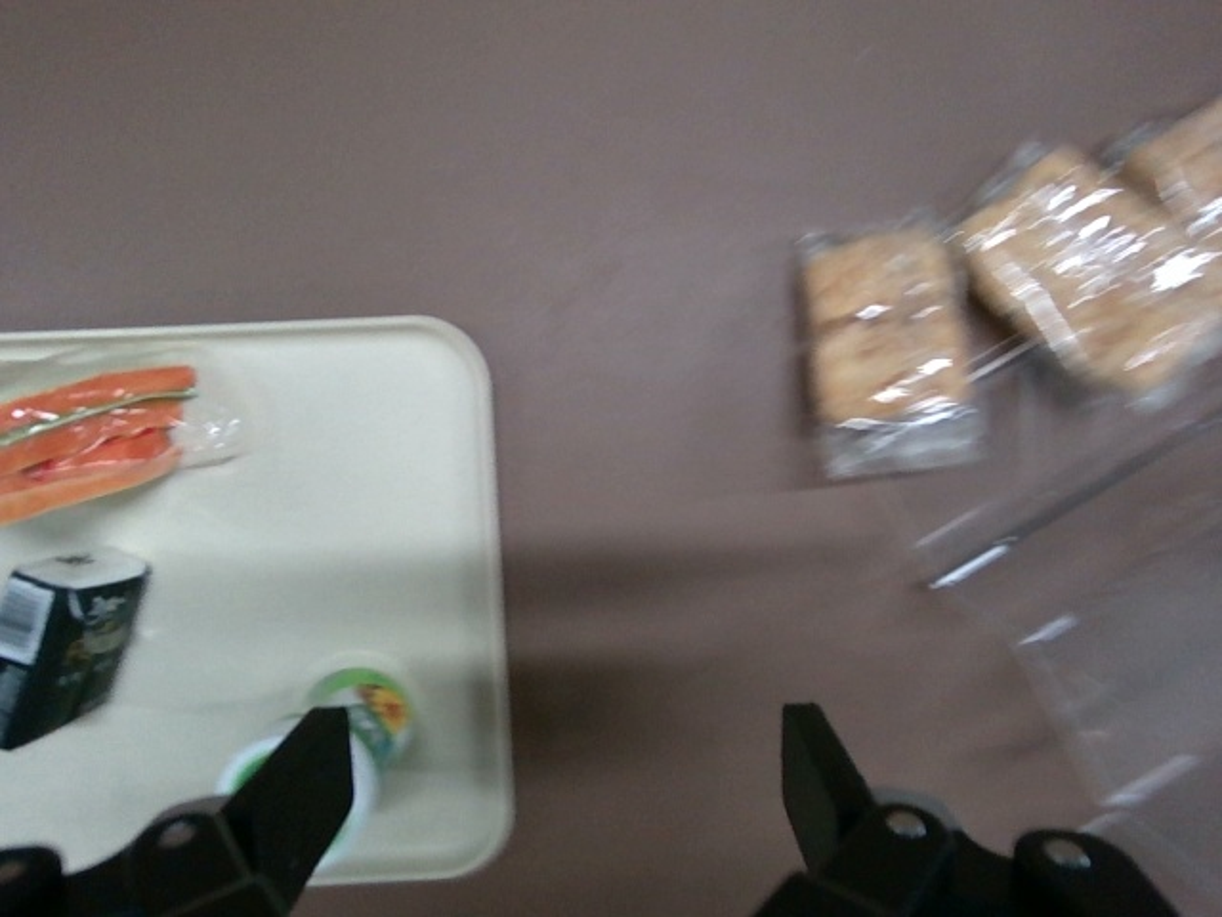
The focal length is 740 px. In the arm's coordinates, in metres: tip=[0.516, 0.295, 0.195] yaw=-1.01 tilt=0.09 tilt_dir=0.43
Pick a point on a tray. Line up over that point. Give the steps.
Tray: at (270, 480)
Spot straight below the gripper: (597, 553)
Gap right in the picture ≈ -0.155 m
Gap up in the picture ≈ 0.039 m
Picture right, in the arm's axes = (cos(yaw), sin(yaw)) = (cos(-1.01), sin(-1.01)) = (0.532, -0.847)
Picture up, in the arm's axes = (-sin(yaw), cos(yaw)) = (0.847, 0.532)
Move = gap right × picture right + gap up × picture up = -0.155 × (0.532, -0.847) + 0.039 × (0.847, 0.532) = (-0.049, 0.152) m
New position = tip + move = (0.516, 0.295) + (-0.049, 0.152) = (0.467, 0.447) m
Length of the move = √((-0.049)² + 0.152²) = 0.160 m
Already lined up (within 0.02 m)? 0.160 ≥ 0.02, so no
